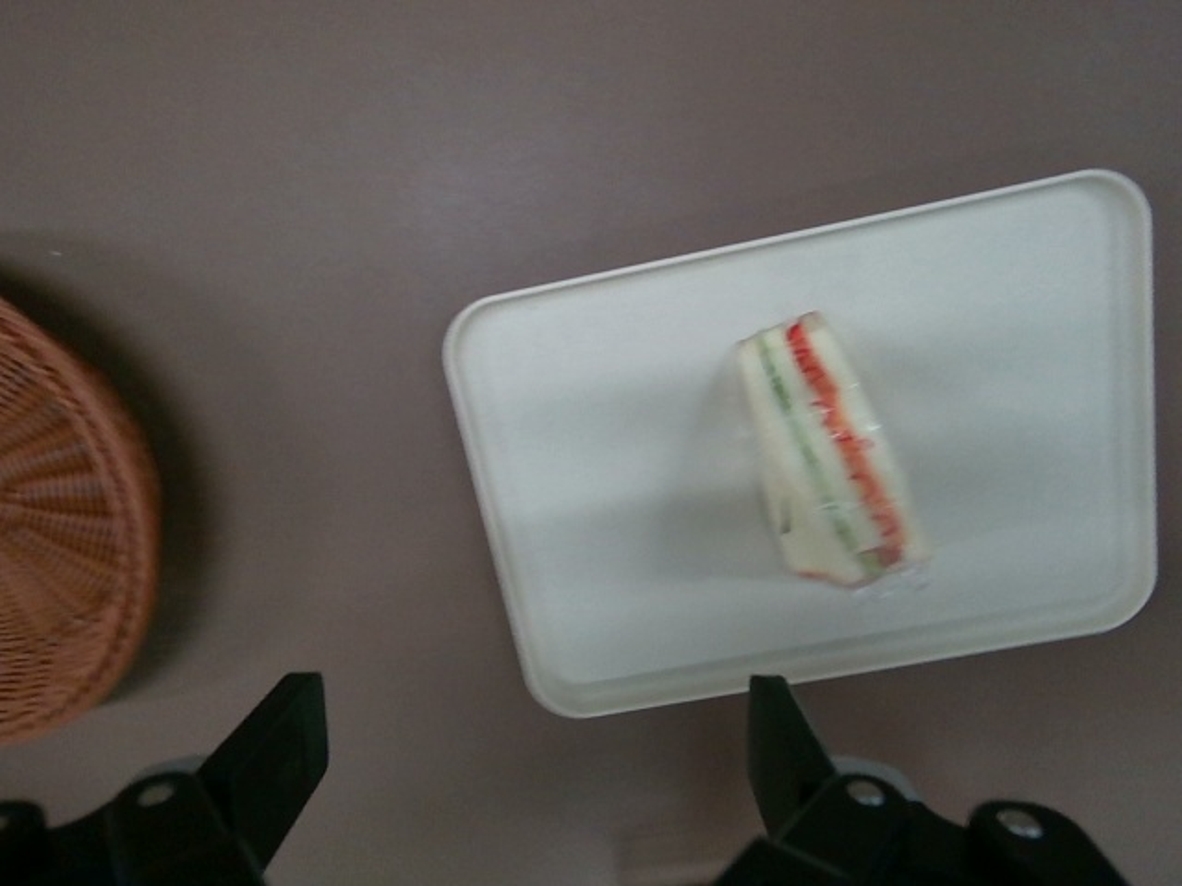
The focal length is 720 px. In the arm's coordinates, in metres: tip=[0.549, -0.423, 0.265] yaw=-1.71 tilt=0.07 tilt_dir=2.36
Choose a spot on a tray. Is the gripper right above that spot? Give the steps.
Tray: at (612, 462)
Going straight down, the gripper lands at: (591, 443)
Gap right in the picture ≈ 0.012 m
Gap up in the picture ≈ -0.011 m
Picture right, in the arm's axes = (cos(yaw), sin(yaw)) = (cos(-1.71), sin(-1.71)) = (-0.139, -0.990)
Picture up, in the arm's axes = (-sin(yaw), cos(yaw)) = (0.990, -0.139)
Move = gap right × picture right + gap up × picture up = 0.012 × (-0.139, -0.990) + (-0.011) × (0.990, -0.139) = (-0.013, -0.010) m
New position = tip + move = (0.549, -0.423) + (-0.013, -0.010) = (0.536, -0.433) m
Length of the move = √((-0.013)² + (-0.010)²) = 0.016 m
Lined up (within 0.02 m)? 0.016 < 0.02, so yes
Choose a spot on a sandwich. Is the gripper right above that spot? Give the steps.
Sandwich: at (830, 454)
Going straight down, the gripper lands at: (591, 443)
Gap right in the picture ≈ 0.118 m
Gap up in the picture ≈ 0.007 m
Picture right, in the arm's axes = (cos(yaw), sin(yaw)) = (cos(-1.71), sin(-1.71)) = (-0.139, -0.990)
Picture up, in the arm's axes = (-sin(yaw), cos(yaw)) = (0.990, -0.139)
Move = gap right × picture right + gap up × picture up = 0.118 × (-0.139, -0.990) + 0.007 × (0.990, -0.139) = (-0.009, -0.118) m
New position = tip + move = (0.549, -0.423) + (-0.009, -0.118) = (0.540, -0.541) m
Length of the move = √((-0.009)² + (-0.118)²) = 0.118 m
Lined up (within 0.02 m)? 0.118 ≥ 0.02, so no
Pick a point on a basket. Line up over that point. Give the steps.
Basket: at (56, 515)
Going straight down, the gripper lands at: (591, 443)
Gap right in the picture ≈ -0.318 m
Gap up in the picture ≈ -0.041 m
Picture right, in the arm's axes = (cos(yaw), sin(yaw)) = (cos(-1.71), sin(-1.71)) = (-0.139, -0.990)
Picture up, in the arm's axes = (-sin(yaw), cos(yaw)) = (0.990, -0.139)
Move = gap right × picture right + gap up × picture up = -0.318 × (-0.139, -0.990) + (-0.041) × (0.990, -0.139) = (0.004, 0.321) m
New position = tip + move = (0.549, -0.423) + (0.004, 0.321) = (0.553, -0.102) m
Length of the move = √(0.004² + 0.321²) = 0.321 m
Lined up already (within 0.02 m)? 0.321 ≥ 0.02, so no
